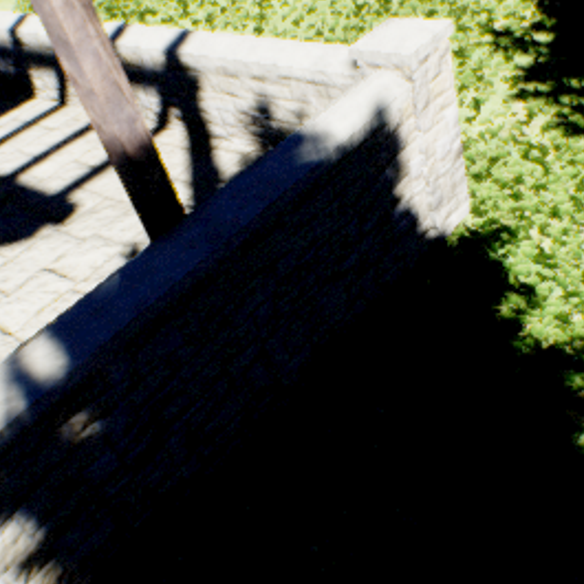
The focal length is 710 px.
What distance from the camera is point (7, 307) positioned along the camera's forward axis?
476 centimetres

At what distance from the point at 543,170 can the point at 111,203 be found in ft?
11.2

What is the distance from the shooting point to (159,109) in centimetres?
610

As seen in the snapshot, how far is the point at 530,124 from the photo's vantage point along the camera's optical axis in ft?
20.0

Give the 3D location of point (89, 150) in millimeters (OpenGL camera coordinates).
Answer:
(-1733, 1243, -6281)

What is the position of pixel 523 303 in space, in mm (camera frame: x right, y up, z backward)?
(1555, -64, -4581)

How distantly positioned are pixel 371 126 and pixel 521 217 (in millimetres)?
1893

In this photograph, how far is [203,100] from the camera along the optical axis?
5577 millimetres

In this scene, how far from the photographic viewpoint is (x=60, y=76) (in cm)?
693

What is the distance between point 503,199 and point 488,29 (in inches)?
114

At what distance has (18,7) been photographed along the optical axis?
1069 cm

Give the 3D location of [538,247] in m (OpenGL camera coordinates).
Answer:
(1.77, 0.32, -4.86)

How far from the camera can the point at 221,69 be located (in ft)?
17.0

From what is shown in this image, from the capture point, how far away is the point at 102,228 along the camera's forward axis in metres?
5.22

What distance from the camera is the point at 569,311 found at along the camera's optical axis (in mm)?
4434
